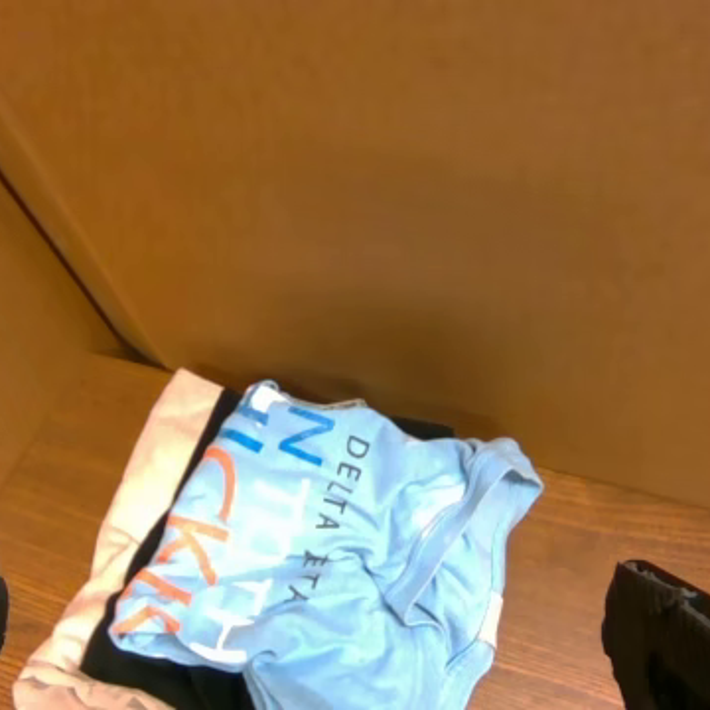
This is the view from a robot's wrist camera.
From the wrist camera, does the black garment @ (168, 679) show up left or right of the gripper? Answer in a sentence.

To bring the tool in line with the black garment @ (168, 679), nudge it left.

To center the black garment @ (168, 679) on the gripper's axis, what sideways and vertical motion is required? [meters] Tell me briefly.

Shift 0.082 m left and 0.276 m down.

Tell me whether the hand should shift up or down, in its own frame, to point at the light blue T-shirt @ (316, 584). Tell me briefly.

It's down in the gripper's frame.

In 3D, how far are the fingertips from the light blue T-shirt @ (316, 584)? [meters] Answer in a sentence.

The gap from the gripper tips to the light blue T-shirt @ (316, 584) is around 0.300 m.

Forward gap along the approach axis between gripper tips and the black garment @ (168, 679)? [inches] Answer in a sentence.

Measured along the approach axis, the fingertips are short of the black garment @ (168, 679) by 7.5 in.

